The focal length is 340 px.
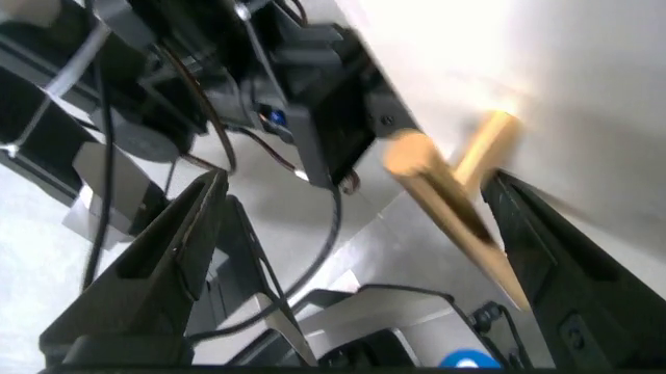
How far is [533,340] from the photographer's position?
618 mm

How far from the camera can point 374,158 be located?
81.4cm

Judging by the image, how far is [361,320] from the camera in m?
0.603

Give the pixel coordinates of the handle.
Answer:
(452, 197)

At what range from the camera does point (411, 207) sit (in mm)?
868

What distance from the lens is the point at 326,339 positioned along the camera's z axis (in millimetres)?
627

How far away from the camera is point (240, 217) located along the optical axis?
2.349ft

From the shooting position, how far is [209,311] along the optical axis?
0.595 meters

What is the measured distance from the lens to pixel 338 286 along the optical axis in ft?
3.024
